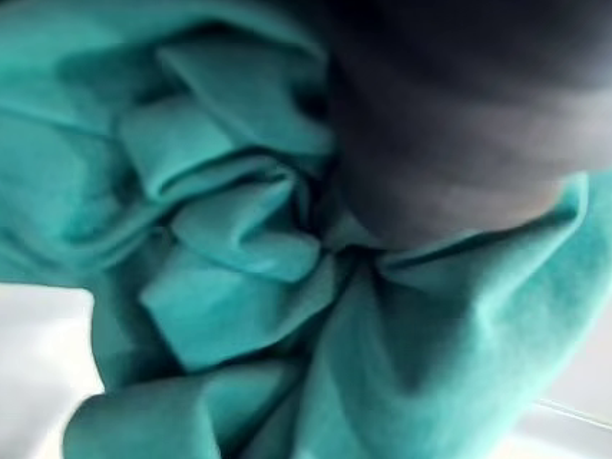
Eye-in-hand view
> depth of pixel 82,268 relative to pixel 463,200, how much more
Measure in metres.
0.028 m.
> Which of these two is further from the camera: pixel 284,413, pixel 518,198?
Pixel 284,413.
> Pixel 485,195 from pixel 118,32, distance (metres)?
0.069 m.
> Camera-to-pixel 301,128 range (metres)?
0.079 m.
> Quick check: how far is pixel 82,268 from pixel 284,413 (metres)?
0.052 m.
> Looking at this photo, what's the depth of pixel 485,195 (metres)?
0.069 m.
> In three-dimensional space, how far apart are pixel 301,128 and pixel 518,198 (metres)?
0.040 m.
